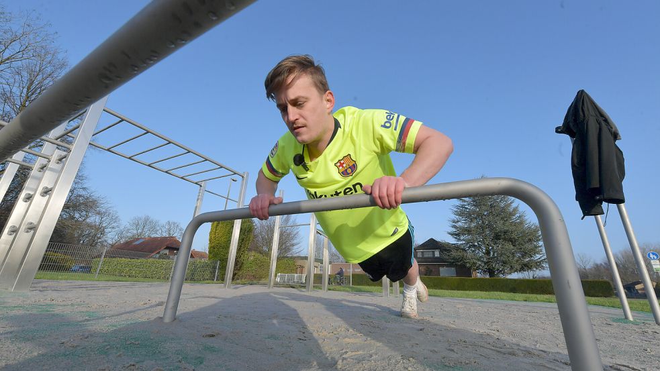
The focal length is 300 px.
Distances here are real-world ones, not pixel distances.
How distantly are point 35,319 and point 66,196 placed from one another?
278cm

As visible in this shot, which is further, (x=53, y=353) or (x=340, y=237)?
(x=340, y=237)

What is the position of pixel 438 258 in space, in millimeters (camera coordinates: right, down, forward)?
(10975, 7385, 30516)

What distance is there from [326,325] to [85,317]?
1438 millimetres

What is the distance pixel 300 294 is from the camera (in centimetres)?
556

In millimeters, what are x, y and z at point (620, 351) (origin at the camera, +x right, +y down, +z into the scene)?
(1678, 960, 1750)

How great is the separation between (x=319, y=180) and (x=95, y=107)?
3930 mm

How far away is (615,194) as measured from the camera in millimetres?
2422

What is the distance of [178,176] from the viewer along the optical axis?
6.32 meters

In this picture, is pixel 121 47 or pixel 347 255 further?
pixel 347 255

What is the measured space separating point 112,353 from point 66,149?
14.6ft

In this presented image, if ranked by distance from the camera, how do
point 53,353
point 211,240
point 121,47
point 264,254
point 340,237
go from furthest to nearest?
point 264,254
point 211,240
point 340,237
point 53,353
point 121,47

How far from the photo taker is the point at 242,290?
232 inches

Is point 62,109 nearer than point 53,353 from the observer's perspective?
Yes

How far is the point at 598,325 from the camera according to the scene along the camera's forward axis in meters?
2.77

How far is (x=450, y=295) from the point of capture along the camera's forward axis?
8.17 metres

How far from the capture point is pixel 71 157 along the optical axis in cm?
381

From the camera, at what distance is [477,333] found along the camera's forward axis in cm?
201

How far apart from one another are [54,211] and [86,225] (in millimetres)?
11631

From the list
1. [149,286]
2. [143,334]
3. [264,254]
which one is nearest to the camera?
[143,334]

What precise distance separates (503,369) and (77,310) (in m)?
2.54

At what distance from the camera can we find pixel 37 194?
3807 millimetres

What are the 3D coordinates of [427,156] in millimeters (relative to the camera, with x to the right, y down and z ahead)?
(420, -125, 1306)
